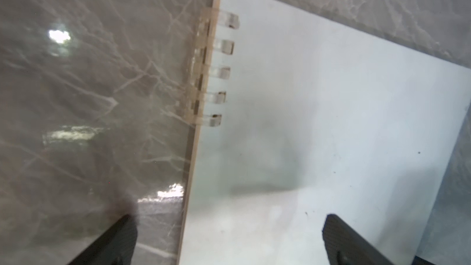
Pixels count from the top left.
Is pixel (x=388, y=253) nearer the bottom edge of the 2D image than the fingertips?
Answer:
Yes.
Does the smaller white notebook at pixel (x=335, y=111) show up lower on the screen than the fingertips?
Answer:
No.
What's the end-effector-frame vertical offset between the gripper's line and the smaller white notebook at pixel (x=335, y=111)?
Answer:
3.9 centimetres up.
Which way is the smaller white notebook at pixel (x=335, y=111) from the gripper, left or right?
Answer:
Right.
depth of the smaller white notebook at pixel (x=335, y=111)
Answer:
Approx. 11.2 centimetres.
